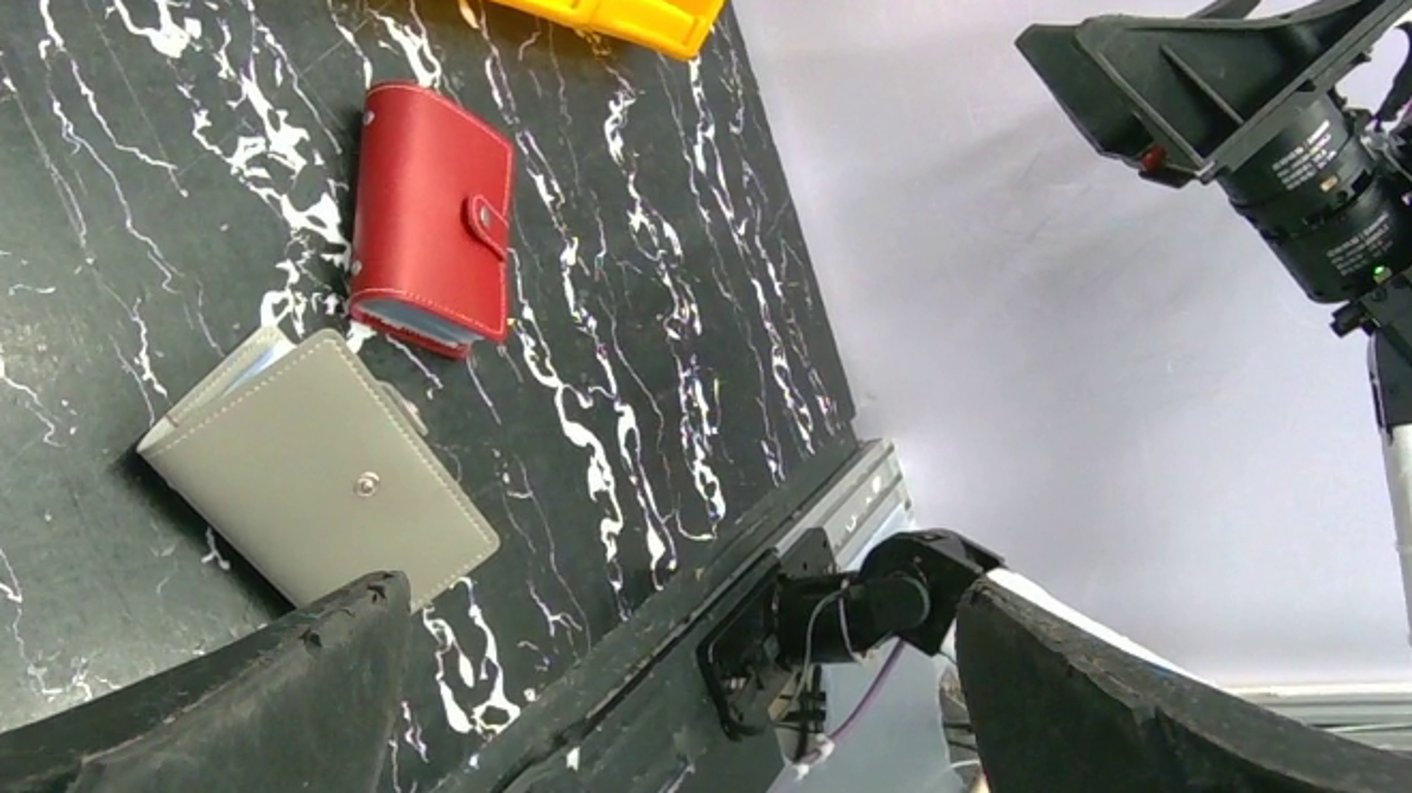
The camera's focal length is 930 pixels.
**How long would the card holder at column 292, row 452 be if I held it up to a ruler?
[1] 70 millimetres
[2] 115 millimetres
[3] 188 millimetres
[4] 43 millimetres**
[2]

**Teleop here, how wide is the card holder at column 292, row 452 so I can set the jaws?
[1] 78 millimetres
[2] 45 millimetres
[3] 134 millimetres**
[1]

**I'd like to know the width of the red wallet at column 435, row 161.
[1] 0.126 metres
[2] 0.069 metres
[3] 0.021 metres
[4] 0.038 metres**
[2]

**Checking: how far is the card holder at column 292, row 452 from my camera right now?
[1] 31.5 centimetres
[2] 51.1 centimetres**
[1]

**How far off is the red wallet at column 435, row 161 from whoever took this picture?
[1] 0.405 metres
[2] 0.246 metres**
[1]

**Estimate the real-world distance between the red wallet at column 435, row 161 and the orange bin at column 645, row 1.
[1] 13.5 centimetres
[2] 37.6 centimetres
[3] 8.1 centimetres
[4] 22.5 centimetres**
[4]

